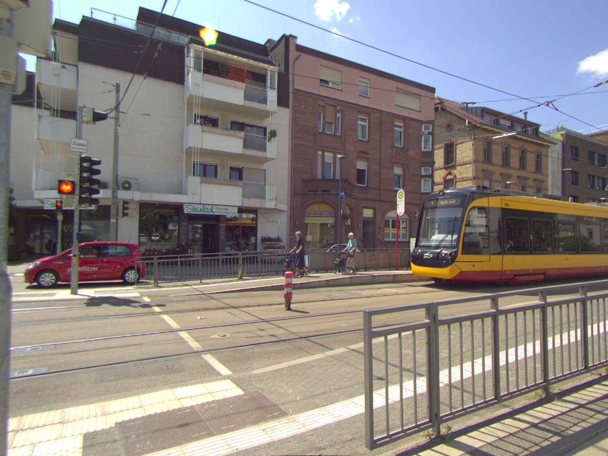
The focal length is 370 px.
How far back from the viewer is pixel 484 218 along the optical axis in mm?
12770

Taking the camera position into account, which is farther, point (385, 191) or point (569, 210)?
point (385, 191)

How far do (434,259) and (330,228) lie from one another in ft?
45.6

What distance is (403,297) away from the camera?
992 cm

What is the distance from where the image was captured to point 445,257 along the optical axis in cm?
1235

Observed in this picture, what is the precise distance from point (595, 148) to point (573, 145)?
18.8ft

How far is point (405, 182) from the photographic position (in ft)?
102

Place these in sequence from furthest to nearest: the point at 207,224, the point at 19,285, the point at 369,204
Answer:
1. the point at 369,204
2. the point at 207,224
3. the point at 19,285

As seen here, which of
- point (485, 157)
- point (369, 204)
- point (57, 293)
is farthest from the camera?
point (485, 157)

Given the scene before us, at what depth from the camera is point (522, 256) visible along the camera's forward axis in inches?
537

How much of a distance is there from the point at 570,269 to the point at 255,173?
17714mm

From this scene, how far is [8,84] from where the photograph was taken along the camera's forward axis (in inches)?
84.8

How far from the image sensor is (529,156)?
40.5 metres

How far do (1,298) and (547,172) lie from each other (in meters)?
49.2

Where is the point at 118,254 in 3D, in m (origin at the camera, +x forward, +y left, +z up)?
(13.18, 6.43, -0.90)

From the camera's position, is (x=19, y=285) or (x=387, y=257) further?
(x=387, y=257)

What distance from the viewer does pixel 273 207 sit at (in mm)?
25016

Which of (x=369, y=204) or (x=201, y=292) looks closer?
(x=201, y=292)

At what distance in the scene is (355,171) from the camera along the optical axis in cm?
3143

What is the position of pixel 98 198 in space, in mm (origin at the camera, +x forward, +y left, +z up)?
(19983, 10756, 1509)

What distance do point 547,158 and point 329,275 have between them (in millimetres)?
41505

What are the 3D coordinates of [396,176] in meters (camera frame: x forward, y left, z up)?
(35.95, -8.99, 4.83)

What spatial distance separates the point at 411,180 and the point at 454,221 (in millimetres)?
17355
